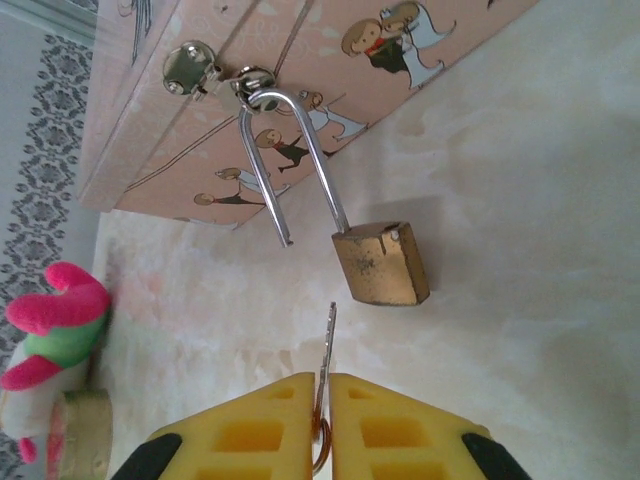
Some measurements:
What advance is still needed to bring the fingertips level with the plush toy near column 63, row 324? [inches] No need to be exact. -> 10 inches
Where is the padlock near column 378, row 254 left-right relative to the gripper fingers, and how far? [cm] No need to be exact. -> Right 2 centimeters
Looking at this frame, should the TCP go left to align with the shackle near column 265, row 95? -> Yes
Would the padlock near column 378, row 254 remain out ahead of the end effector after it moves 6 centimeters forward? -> No
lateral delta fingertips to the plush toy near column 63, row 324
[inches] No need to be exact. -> Left 10 inches
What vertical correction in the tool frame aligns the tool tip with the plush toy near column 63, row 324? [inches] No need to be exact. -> Down 7 inches
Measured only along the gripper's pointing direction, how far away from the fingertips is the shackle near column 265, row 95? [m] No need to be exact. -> 0.07 meters
